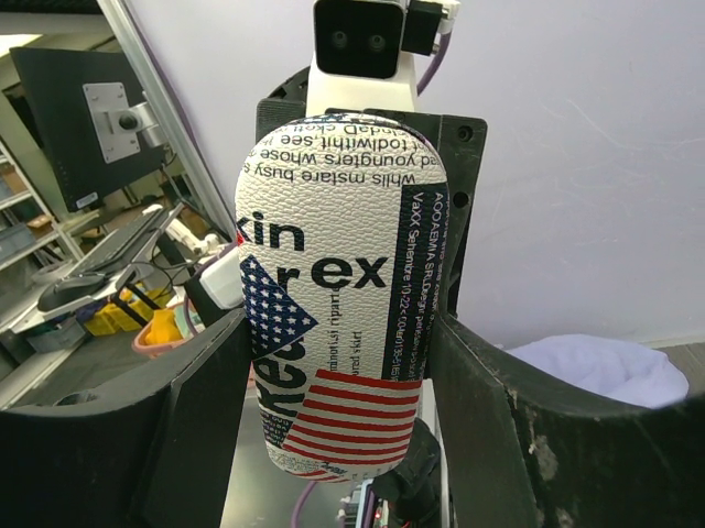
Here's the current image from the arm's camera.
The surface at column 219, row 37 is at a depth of 60.3 cm.
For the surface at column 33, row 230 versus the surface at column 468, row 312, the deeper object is the surface at column 33, row 230.
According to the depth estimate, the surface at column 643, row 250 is 66.1 cm from the camera.
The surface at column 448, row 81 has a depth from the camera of 59.3 cm.
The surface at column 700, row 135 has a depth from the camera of 57.1 cm.
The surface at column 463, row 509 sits 10.7 cm from the camera.
